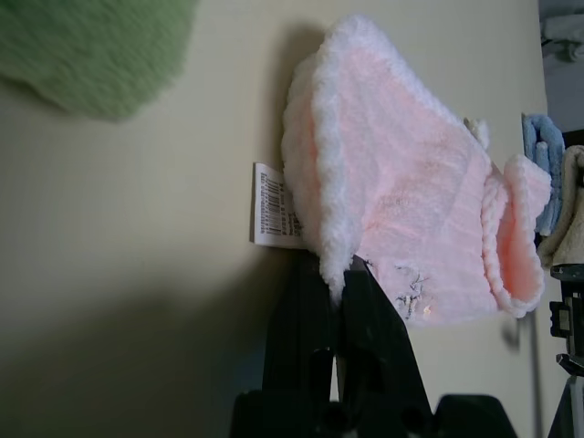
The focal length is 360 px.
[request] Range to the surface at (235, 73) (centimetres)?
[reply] 10.8 cm from the camera.
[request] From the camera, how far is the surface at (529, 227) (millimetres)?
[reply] Looks like 249 mm.
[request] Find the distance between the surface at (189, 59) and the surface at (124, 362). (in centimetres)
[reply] They're about 7.8 cm apart.
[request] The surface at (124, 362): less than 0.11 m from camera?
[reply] yes
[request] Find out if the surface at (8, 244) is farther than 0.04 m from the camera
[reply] yes
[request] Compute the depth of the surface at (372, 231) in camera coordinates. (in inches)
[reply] Maybe 5.1 in.
